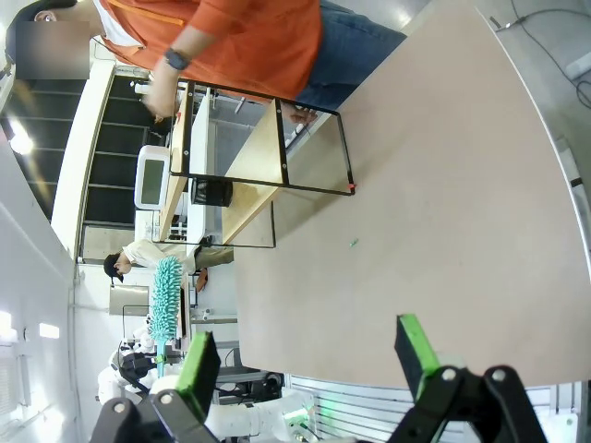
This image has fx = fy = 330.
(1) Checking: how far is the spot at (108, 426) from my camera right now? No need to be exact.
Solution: Somewhere near 0.08 m.
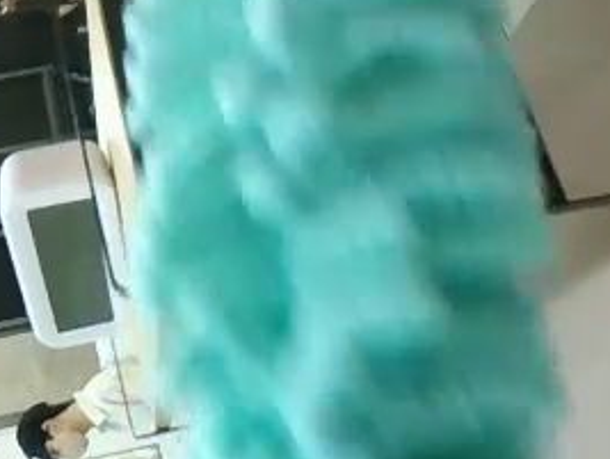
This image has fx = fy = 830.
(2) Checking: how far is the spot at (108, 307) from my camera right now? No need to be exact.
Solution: Somewhere near 0.54 m.
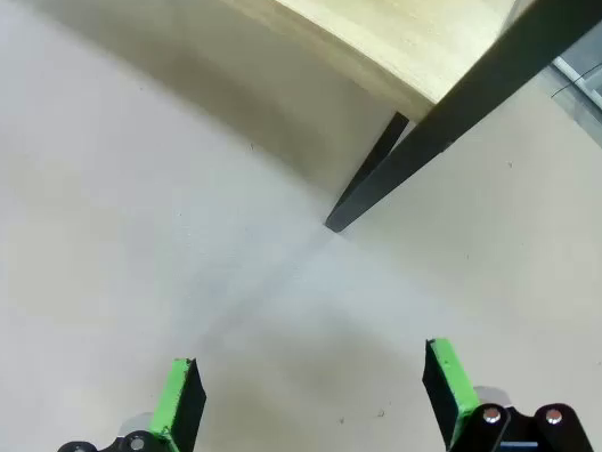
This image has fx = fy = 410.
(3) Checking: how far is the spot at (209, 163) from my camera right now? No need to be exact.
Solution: Somewhere near 0.26 m.
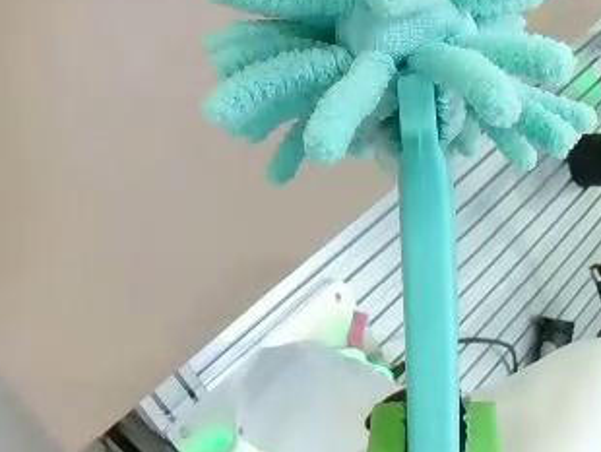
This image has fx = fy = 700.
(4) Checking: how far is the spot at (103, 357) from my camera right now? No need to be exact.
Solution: Somewhere near 0.46 m.
